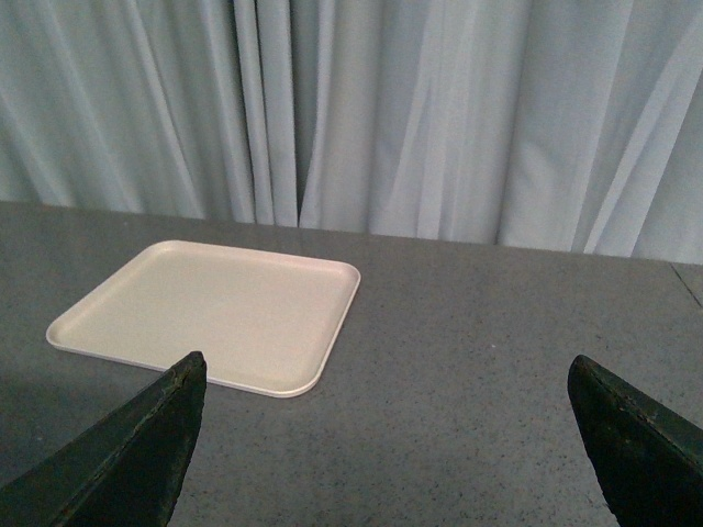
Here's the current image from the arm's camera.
Which of the two, the plate at [214, 313] or the point at [617, 247], is further from the camera? Tell me briefly.
The point at [617, 247], by depth.
Could you estimate how far the point at [100, 209] is from the camera (inches)? Tell me briefly.
The camera is 30 inches from the point at [100, 209].
If I'm looking through this camera, how far away is the point at [387, 456] (inches)? Tell me briefly.
14 inches from the camera.
Distance between the point at [387, 456] and the plate at [214, 313] please
In inches, please. Tell me briefly.
Approximately 10 inches.
Tell me the distance from the camera to the point at [492, 201]. In inches, please. Tell me briefly.
Depth: 25 inches.
What's the distance to the point at [316, 104] from the camera position (inches)? Tell me briefly.
Its depth is about 22 inches.
Q: distance between the point at [617, 247] and the point at [316, 104] (inches)? Tell me briefly.
roughly 17 inches
